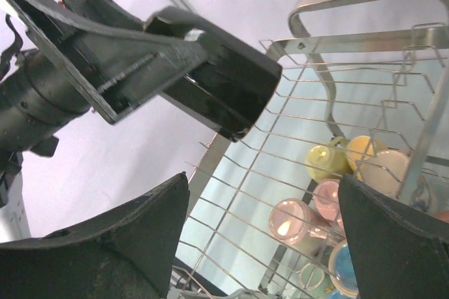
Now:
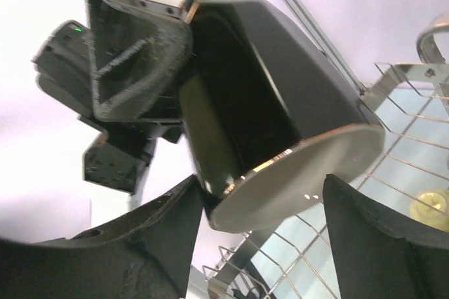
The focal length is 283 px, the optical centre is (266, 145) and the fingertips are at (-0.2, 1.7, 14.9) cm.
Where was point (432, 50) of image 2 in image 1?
[300, 27]
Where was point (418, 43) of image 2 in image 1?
[288, 22]
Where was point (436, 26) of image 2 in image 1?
[300, 7]
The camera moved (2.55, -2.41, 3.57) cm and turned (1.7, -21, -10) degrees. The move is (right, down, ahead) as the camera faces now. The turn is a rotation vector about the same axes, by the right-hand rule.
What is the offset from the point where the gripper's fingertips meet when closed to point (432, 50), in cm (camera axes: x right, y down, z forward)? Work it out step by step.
Match in image 1: (300, 27)
Lens distortion: small
Without the rotation = (300, 27) rotated by (-1.7, 21, 10) degrees = (437, 40)
Disparity in y = 40 - 50 = -10 px
Pixels from centre = 40 - 145 = -105 px
Depth = (focal length · move down - pixels from centre · move ahead) / disparity = (283 · (-2.41) - (-105) · 3.57) / (-10) = (-682.03 - (-374.85)) / (-10) = -307.18 / (-10) = 30.7 cm
Right of the camera ≈ 18.3 cm
Down from the camera ≈ -10.5 cm
From the fingertips = (right, down, depth) - fingertips = (18.3, -10.5, 30.7) - (-0.2, 1.7, 14.9) = (18.5, -12.2, 15.8) cm
If I closed now, would that point be between the fingertips? no
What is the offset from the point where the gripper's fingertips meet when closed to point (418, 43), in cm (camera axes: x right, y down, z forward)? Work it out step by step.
Match in image 1: (288, 22)
Lens distortion: small
Without the rotation = (288, 22) rotated by (-1.7, 21, 10) degrees = (423, 34)
Disparity in y = 34 - 43 = -9 px, too small to triangulate
Depth ≈ 29.6 cm
Right of the camera ≈ 16.1 cm
Down from the camera ≈ -10.8 cm
From the fingertips = (right, down, depth) - fingertips = (16.1, -10.8, 29.6) - (-0.2, 1.7, 14.9) = (16.3, -12.5, 14.7) cm
If I closed now, would that point be between the fingertips? no
